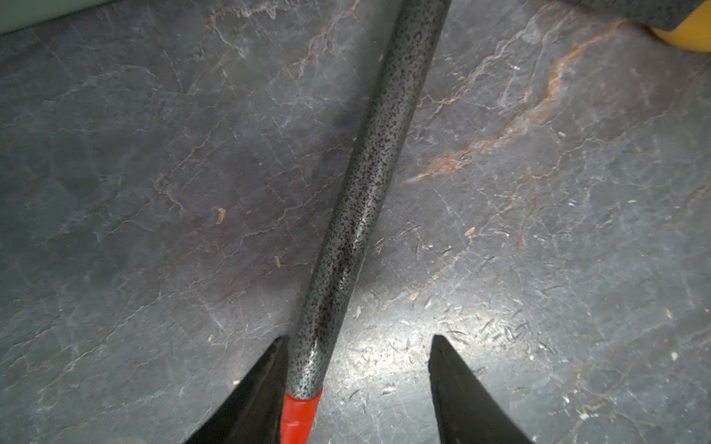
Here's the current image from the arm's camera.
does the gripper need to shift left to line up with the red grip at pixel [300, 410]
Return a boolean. true
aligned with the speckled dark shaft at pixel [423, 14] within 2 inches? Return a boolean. false
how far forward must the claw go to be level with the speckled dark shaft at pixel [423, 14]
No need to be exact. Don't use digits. three inches
